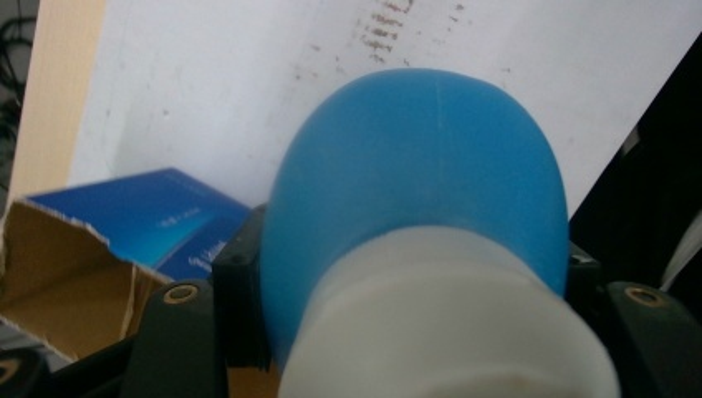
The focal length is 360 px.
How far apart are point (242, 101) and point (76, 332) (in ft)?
0.792

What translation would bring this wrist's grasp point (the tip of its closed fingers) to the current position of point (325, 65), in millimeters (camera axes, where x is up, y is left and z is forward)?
(134, 34, 227)

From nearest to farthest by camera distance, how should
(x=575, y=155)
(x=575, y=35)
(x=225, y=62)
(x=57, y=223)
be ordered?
1. (x=57, y=223)
2. (x=575, y=35)
3. (x=575, y=155)
4. (x=225, y=62)

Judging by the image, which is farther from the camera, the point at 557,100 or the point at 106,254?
the point at 106,254

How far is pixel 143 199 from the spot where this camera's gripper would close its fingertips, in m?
0.266

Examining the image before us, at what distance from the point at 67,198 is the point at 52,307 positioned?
0.315 feet

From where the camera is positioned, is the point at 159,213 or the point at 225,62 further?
the point at 225,62

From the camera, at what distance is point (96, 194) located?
280mm

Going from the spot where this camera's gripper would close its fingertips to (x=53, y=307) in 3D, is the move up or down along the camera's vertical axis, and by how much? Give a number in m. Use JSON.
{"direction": "down", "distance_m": 0.079}

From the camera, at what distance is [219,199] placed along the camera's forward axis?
14.57 inches

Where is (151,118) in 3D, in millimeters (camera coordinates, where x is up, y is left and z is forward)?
(86, 213, 381)

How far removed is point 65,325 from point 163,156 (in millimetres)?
184

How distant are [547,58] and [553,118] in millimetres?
52

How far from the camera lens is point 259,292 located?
9.1cm

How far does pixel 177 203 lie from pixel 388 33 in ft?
0.805

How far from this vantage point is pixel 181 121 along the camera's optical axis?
377 mm

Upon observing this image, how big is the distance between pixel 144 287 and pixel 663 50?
44.0 centimetres

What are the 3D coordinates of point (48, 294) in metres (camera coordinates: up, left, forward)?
(-0.078, 0.249, 0.293)

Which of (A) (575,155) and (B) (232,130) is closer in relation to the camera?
(A) (575,155)

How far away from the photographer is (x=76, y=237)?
12.24 inches

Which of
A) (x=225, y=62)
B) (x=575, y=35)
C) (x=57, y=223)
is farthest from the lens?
(x=225, y=62)

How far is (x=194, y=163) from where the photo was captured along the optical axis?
38.6cm

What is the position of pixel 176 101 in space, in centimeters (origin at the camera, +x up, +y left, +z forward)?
(10.1, 18.2, 37.2)

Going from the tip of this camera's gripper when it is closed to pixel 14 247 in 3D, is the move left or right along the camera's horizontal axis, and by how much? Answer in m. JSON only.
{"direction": "left", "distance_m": 0.252}

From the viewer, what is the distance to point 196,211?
32.7cm

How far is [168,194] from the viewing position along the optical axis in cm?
33.1

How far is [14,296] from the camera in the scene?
0.893 ft
